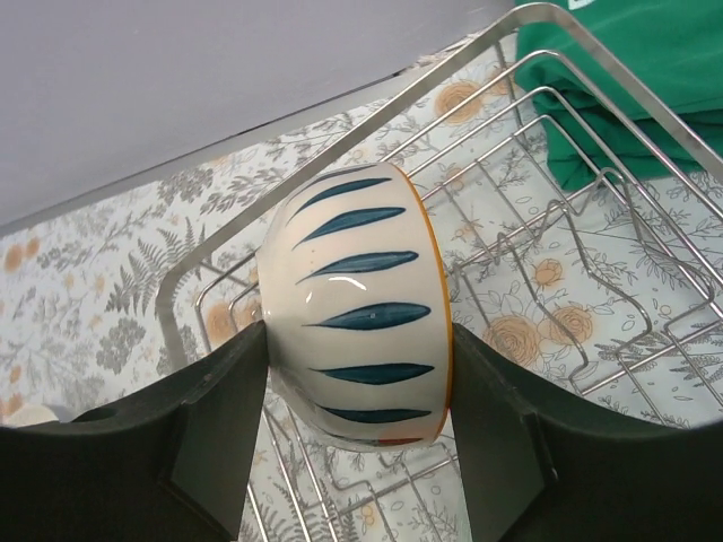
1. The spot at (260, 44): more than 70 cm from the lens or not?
no
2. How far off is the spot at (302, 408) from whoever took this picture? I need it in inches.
5.6 in
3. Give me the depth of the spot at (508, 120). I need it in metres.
0.347 m
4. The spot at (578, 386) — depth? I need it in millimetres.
287 mm
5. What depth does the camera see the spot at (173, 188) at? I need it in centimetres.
49.3 cm
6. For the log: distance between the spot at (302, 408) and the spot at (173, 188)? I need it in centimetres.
42.4 cm
